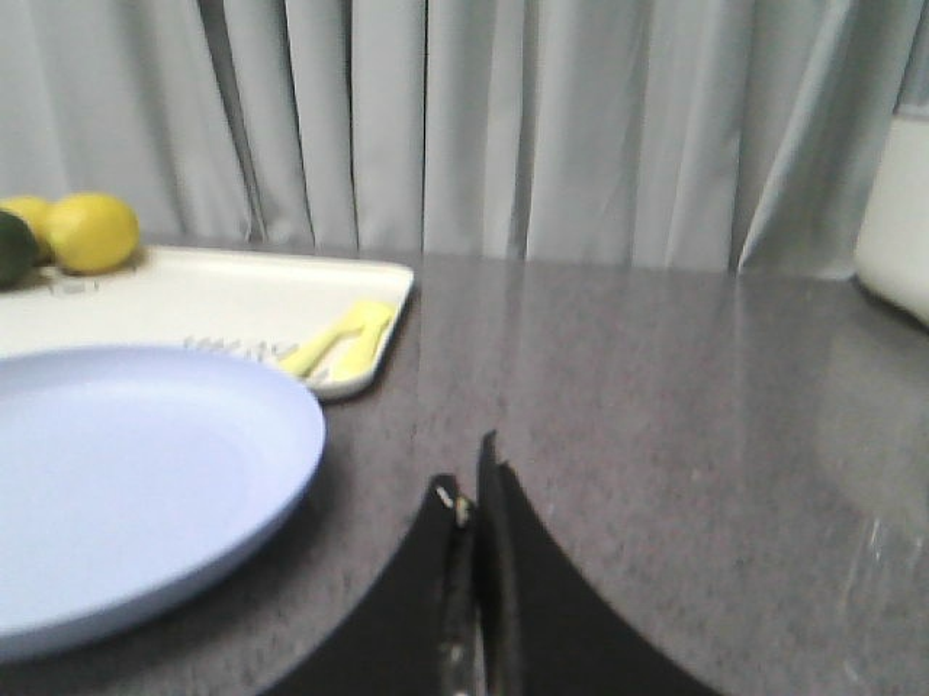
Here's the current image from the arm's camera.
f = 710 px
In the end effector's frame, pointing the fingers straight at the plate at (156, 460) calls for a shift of 0.155 meters to the left and 0.114 meters down.
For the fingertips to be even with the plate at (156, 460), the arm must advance 0.211 meters.
